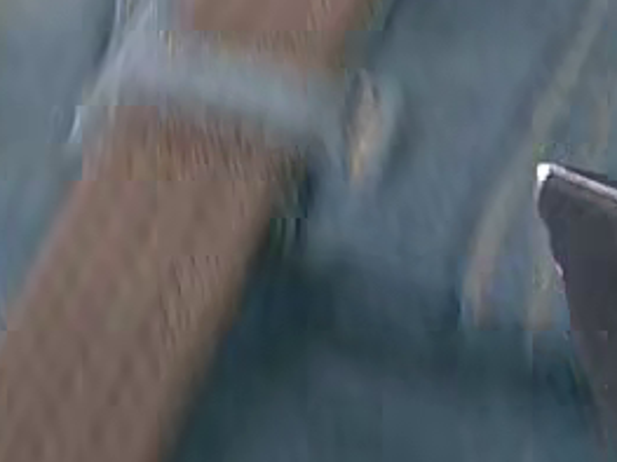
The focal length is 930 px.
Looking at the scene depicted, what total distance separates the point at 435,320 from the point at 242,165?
0.035 m

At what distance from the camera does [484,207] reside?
136 mm

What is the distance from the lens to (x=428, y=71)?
5.69 inches

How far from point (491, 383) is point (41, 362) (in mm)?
61

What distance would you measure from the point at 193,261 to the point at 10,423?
0.033 m

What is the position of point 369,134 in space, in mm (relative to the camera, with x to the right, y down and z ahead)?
(9, -15, 143)

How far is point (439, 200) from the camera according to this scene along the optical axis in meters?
0.136

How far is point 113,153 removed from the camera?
0.139 meters

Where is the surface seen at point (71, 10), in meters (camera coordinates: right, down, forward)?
(-0.045, -0.042, 0.168)

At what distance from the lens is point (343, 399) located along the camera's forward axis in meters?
0.132

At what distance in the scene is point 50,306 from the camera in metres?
0.129

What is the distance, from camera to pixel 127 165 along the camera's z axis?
0.138 metres

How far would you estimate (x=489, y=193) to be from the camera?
5.39 inches

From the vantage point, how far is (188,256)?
0.132 meters

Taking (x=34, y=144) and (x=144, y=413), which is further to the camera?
(x=34, y=144)

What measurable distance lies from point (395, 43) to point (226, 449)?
0.222 ft

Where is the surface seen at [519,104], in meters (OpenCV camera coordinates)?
(0.030, -0.019, 0.140)
